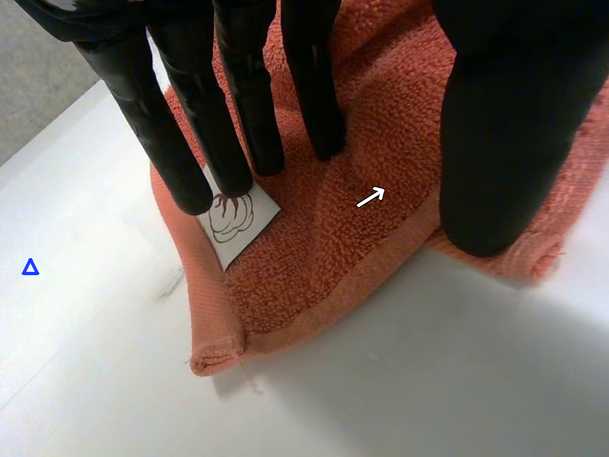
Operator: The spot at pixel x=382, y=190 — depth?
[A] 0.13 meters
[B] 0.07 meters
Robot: [A]
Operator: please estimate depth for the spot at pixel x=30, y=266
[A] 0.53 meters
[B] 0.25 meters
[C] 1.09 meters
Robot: [B]
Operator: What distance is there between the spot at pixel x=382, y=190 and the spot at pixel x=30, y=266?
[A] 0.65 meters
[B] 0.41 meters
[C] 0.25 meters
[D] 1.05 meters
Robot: [C]
